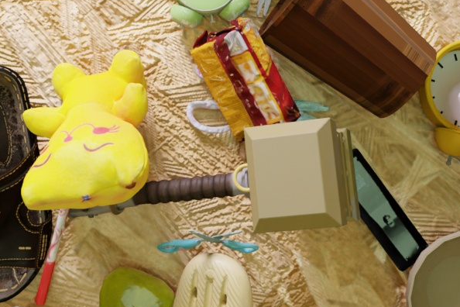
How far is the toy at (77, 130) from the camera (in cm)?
75.1
